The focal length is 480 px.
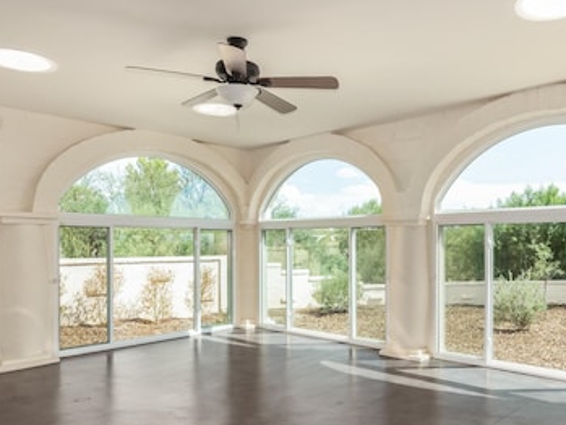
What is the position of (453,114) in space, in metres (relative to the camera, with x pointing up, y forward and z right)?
(1.20, 5.72, 2.12)

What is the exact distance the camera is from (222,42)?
3978 mm

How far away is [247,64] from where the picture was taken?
3.93 m

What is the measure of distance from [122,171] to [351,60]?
168 inches

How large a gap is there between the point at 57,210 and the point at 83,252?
2.51 feet

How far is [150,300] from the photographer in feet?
25.4

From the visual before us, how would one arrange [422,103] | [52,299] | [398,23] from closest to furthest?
[398,23] → [422,103] → [52,299]

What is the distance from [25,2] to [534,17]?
11.6 feet

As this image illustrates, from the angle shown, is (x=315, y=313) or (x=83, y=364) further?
(x=315, y=313)

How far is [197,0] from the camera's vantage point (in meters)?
3.44

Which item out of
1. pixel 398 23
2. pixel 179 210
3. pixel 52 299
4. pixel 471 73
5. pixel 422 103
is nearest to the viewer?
pixel 398 23

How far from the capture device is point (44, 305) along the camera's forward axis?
639 cm

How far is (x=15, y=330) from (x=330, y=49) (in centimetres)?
496

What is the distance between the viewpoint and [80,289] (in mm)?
7066

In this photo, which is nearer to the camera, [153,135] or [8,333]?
[8,333]

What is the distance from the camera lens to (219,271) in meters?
8.63

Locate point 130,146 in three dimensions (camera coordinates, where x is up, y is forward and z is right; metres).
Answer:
(0.89, 7.18, -2.06)

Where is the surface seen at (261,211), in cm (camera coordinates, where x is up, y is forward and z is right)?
(-1, 862, -32)

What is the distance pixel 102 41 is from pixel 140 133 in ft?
10.2

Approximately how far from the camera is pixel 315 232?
7.79 metres

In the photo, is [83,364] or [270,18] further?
[83,364]

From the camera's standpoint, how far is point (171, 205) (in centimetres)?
790

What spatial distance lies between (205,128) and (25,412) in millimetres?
4103
